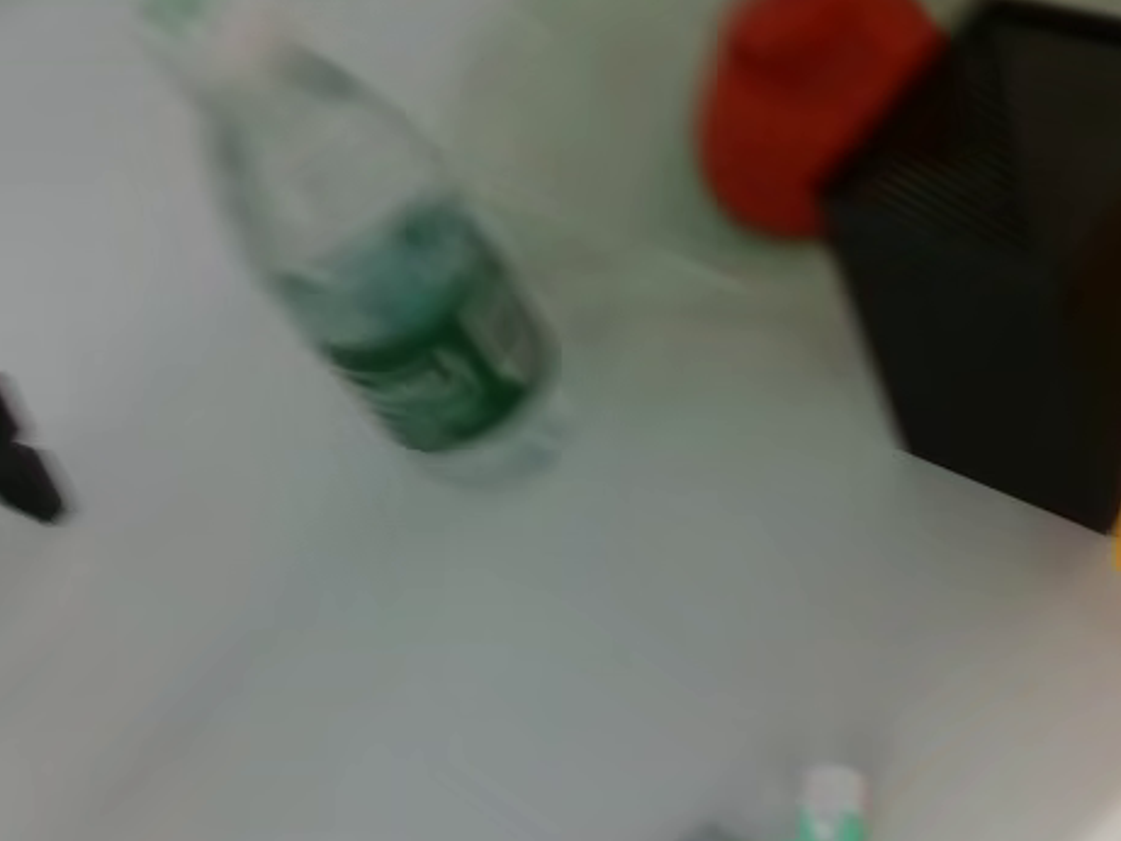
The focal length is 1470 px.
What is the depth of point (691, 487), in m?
0.456
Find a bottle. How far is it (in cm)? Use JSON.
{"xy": [341, 202], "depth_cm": 38.2}
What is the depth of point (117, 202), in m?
0.664
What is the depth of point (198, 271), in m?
0.613
